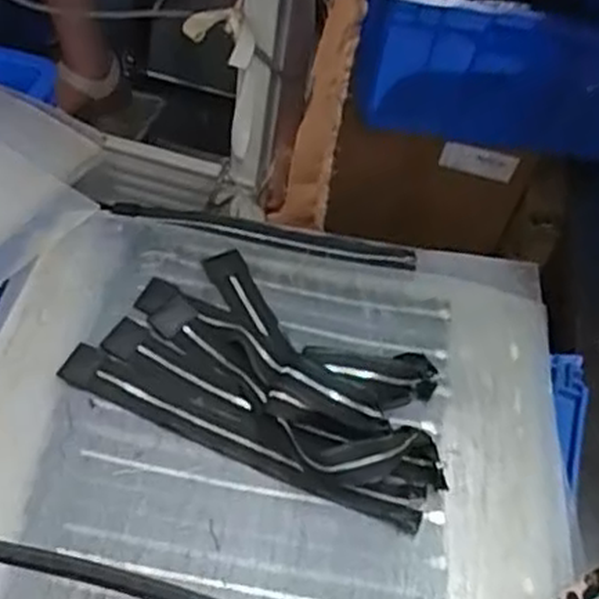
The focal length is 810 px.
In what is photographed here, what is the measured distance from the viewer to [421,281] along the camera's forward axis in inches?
29.14

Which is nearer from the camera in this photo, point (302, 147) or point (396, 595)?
point (396, 595)

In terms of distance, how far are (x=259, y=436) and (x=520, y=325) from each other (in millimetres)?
263

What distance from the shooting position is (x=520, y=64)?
100.3cm

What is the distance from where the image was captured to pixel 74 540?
0.56 metres

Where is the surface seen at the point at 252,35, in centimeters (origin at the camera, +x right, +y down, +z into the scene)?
(-4.8, -26.9, 81.0)

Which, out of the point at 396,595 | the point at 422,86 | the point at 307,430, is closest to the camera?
the point at 396,595

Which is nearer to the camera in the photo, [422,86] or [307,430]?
[307,430]

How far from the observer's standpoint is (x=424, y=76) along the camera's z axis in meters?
1.01

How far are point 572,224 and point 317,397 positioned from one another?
655 mm

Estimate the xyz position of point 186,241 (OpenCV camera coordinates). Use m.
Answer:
(-0.105, -0.054, 0.737)

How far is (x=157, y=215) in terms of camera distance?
2.527ft

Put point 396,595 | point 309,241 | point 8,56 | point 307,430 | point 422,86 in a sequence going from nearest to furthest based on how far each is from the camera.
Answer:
point 396,595 → point 307,430 → point 309,241 → point 8,56 → point 422,86

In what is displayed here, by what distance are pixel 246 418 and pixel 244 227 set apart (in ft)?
0.72

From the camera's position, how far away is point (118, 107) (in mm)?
1296

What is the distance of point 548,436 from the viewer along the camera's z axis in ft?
2.19

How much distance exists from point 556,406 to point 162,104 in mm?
901

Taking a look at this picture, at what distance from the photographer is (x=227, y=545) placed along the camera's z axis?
569mm

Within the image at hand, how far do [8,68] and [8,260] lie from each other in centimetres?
31.6

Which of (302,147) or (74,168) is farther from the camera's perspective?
(74,168)

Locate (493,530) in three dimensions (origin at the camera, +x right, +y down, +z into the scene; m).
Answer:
(0.138, 0.166, 0.594)

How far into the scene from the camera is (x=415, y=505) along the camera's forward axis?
1.950ft

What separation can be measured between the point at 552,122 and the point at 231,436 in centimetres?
67.4
